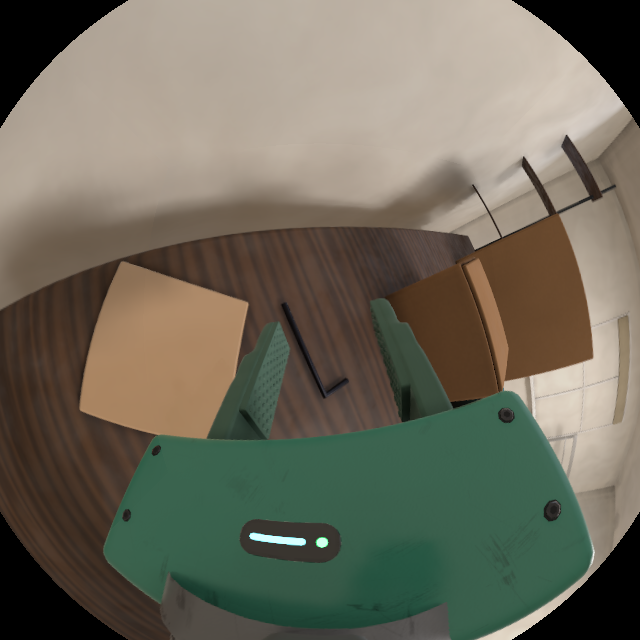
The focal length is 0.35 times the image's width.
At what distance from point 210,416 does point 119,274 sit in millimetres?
164

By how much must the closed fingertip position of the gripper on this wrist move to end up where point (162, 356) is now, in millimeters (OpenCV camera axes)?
(-146, 33, 19)

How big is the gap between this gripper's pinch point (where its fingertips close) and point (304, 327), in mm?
129

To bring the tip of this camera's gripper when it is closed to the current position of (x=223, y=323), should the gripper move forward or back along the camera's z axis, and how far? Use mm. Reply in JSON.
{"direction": "forward", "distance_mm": 63}

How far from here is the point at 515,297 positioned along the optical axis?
600 millimetres

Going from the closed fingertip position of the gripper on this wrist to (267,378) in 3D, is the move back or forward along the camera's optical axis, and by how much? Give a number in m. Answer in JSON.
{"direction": "back", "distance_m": 0.044}

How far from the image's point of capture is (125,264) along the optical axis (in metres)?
0.159

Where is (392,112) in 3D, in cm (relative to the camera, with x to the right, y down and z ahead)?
(17.2, -49.3, 35.2)

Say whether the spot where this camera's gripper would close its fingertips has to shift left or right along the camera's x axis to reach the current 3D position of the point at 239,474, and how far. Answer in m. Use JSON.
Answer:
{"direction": "left", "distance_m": 0.023}

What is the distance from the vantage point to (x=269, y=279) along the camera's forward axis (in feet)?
0.860

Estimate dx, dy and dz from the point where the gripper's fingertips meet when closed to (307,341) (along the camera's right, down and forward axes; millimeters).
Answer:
(-20, 26, 124)

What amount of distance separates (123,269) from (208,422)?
170mm

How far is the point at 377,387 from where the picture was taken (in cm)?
31.7

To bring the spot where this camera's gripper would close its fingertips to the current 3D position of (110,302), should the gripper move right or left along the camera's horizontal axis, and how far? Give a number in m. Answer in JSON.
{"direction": "left", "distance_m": 0.199}

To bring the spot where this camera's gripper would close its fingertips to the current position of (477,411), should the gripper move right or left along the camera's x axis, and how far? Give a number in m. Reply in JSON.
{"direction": "right", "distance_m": 0.030}

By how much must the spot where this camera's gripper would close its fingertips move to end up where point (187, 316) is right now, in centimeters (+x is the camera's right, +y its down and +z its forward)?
(-13.1, -0.3, 4.3)

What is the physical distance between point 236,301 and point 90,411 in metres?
0.187

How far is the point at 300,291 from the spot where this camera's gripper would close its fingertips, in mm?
146

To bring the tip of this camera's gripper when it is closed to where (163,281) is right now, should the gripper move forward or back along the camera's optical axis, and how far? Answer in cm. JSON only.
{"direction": "forward", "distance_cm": 3.5}

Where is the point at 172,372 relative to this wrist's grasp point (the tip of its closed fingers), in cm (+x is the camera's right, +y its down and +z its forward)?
(-13.7, 4.7, 2.1)
